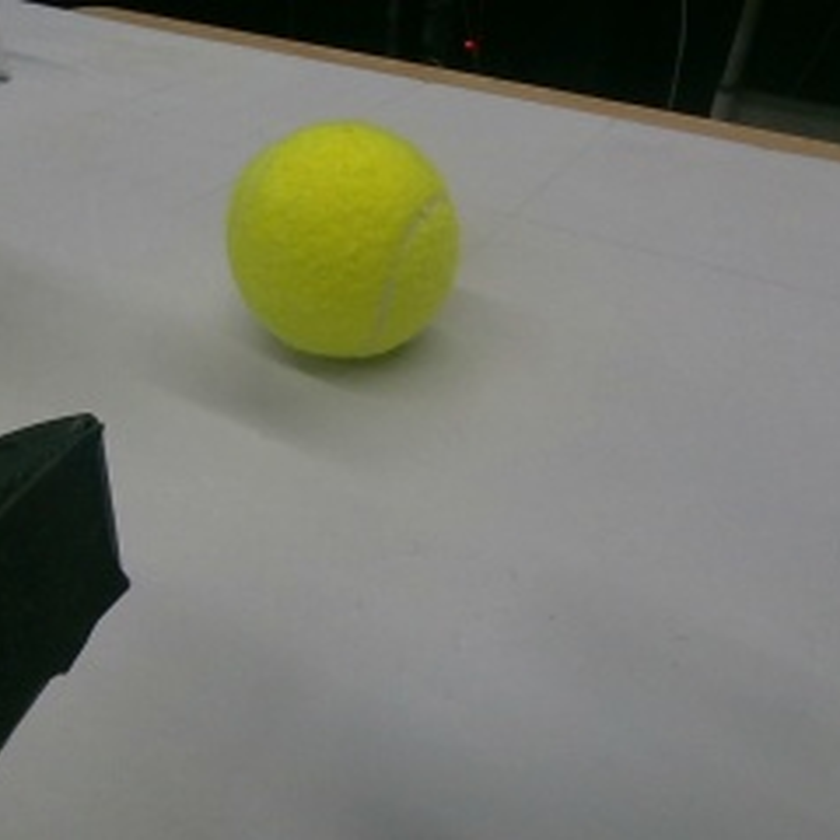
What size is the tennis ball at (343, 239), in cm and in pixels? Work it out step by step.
Physical span ≈ 6.1 cm
Edge pixels: (343, 124), (343, 355)
Span in pixels = 355 − 124 = 231 px
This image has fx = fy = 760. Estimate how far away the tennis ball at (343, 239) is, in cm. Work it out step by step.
Depth = focal length × physical span / span in pixels = 760 × 6.1 / 231 = 20.1 cm
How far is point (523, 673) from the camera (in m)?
0.154
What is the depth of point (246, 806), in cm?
13.1
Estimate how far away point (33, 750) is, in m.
0.137
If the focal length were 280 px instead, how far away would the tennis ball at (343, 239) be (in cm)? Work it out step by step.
Depth = focal length × physical span / span in pixels = 280 × 6.1 / 231 = 7.4 cm
